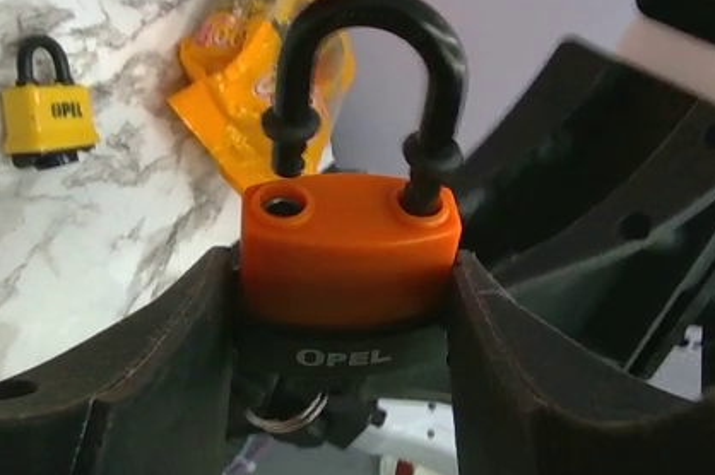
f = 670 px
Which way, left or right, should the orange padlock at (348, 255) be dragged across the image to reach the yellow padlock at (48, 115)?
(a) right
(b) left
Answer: (b)
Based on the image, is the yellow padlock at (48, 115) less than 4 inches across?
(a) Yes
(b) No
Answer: (a)
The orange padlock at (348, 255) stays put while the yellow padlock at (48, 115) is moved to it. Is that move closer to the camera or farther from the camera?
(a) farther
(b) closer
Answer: (b)
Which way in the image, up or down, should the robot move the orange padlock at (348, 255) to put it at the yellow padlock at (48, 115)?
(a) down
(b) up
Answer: (b)
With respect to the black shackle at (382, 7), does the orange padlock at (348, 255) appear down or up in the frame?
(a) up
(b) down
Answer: (b)
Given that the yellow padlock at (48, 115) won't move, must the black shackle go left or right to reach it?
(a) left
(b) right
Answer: (a)
